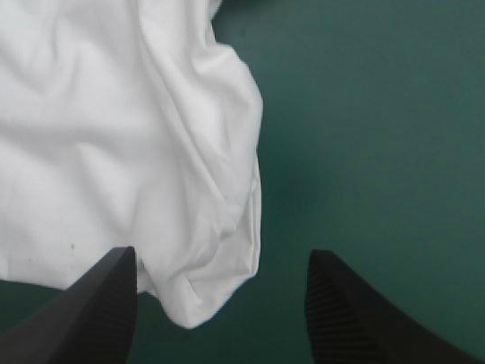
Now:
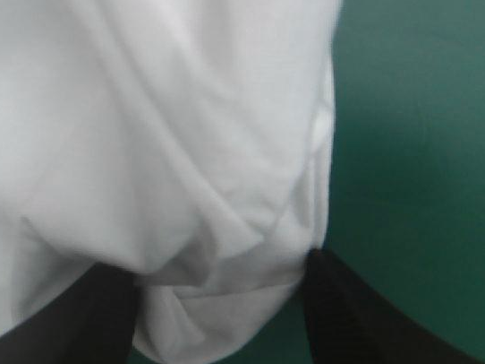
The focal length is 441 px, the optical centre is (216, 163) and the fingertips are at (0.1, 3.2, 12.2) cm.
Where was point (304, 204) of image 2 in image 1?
[249, 226]
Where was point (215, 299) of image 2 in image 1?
[204, 282]
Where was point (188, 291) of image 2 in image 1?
[195, 275]
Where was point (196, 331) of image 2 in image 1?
[197, 298]
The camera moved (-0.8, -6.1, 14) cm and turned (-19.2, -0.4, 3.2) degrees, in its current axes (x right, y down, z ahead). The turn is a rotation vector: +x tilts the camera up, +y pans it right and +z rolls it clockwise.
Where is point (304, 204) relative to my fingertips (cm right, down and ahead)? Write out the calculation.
Same point in image 1: (249, 226)
Lens distortion: small
Without the rotation = (249, 226) rotated by (19.2, 0.4, -3.2) degrees = (252, 75)
Disparity in y = 75 - 204 = -129 px
Pixels from centre = 75 - 163 = -88 px
Depth = (focal length · move down - pixels from centre · move ahead) / disparity = (441 · (-6.1) - (-88) · 14) / (-129) = (-2690.1 - (-1232)) / (-129) = -1458.1 / (-129) = 11.3 cm
Right of the camera = (x - centre x) · depth / focal length = (304 - 216) · 11.3 / 441 = 2.3 cm
Down from the camera = (y - centre y) · depth / focal length = (204 - 163) · 11.3 / 441 = 1.1 cm
Offset = (right, down, depth) - fingertips = (2.3, 1.1, 11.3) - (0.1, 3.2, 12.2) = (2.2, -2.1, -0.9) cm
Between the fingers? no
